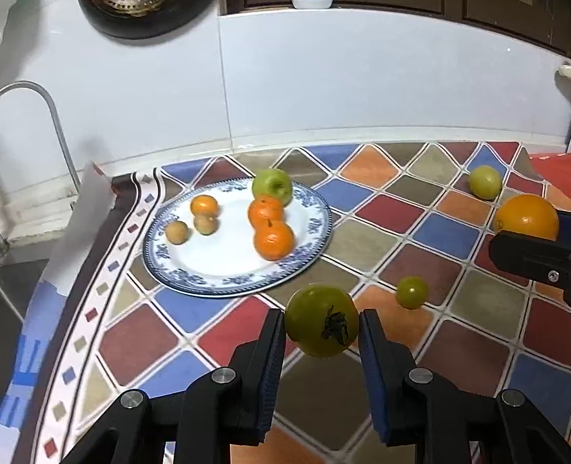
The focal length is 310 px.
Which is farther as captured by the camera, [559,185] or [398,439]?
[559,185]

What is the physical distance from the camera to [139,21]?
303 mm

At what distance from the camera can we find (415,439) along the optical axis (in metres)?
0.060

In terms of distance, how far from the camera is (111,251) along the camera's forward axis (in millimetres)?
352

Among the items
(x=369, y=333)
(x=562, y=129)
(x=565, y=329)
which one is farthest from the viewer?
(x=562, y=129)

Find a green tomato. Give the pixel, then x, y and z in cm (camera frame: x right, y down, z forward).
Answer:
[323,319], at (1.3, 3.0, 10.3)

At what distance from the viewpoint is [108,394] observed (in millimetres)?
199

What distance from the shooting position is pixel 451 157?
1.463ft

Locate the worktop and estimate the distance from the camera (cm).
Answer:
(426, 259), 29.6 cm

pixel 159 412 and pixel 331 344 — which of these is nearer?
pixel 159 412

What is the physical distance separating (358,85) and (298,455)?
0.453 metres

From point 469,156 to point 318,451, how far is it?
489 millimetres

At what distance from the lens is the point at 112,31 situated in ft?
1.024

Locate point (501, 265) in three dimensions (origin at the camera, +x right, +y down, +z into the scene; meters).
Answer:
(0.099, 0.015, 0.118)

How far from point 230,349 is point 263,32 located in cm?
38.5

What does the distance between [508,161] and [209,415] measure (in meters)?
0.597

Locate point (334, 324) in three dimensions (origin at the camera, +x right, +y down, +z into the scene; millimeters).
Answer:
(17, 32, 103)

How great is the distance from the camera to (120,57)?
1.150 ft

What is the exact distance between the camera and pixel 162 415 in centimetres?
6.8
